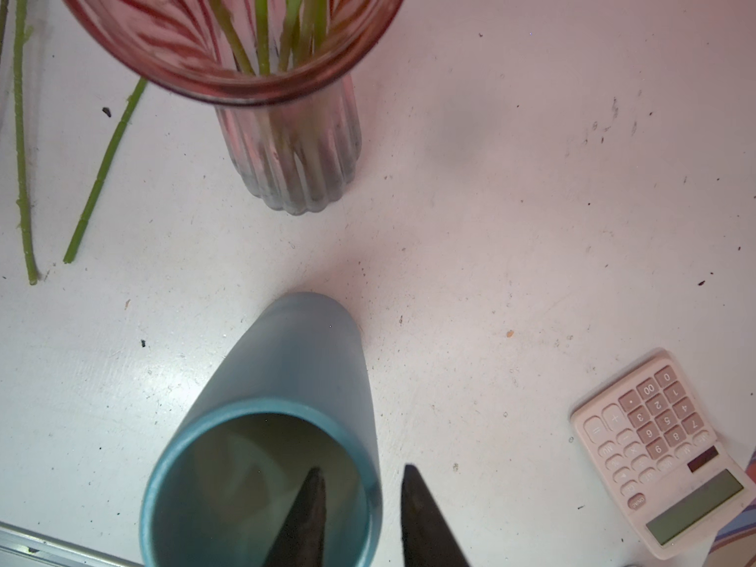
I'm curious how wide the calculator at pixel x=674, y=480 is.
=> 12.1 centimetres
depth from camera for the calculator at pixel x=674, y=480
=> 32.9 centimetres
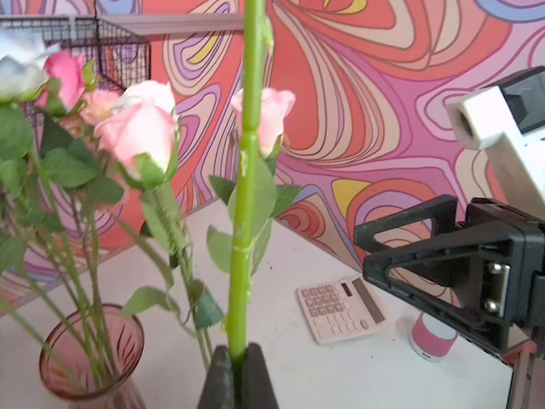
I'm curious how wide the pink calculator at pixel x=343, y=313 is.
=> 14.4 centimetres
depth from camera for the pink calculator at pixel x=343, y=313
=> 63.3 centimetres
